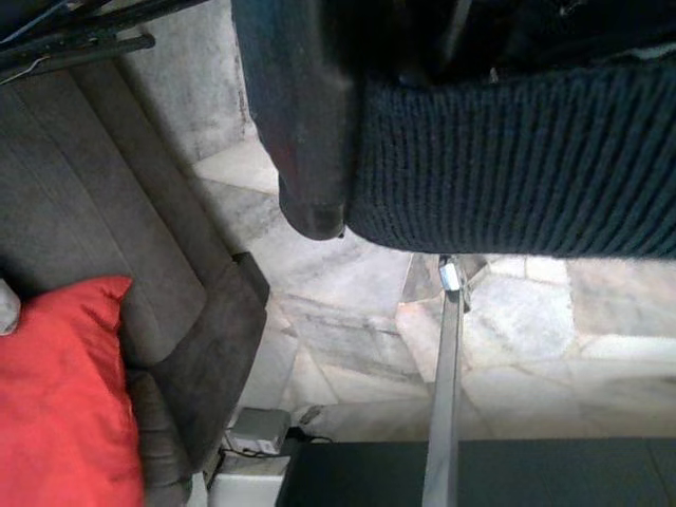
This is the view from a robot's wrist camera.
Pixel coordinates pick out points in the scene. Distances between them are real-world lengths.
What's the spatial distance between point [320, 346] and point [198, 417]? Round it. 18 inches
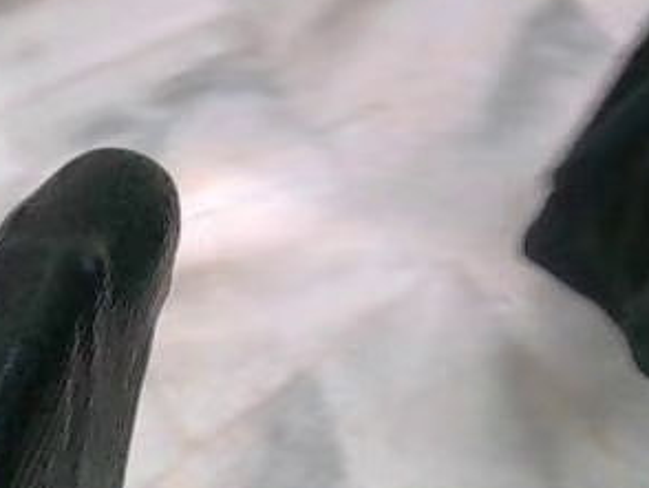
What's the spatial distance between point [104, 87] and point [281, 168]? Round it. 9 inches
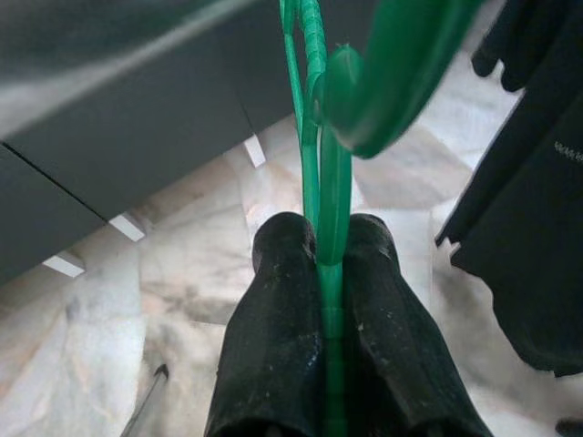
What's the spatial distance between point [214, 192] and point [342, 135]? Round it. 39 inches
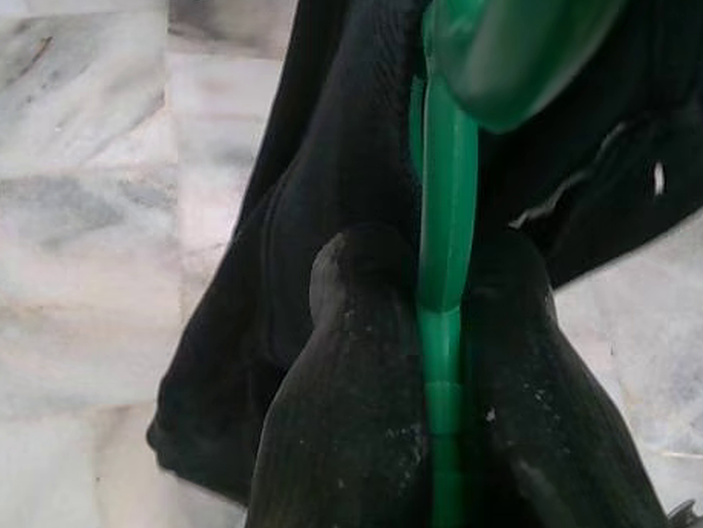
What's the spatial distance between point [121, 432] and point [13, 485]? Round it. 5 inches
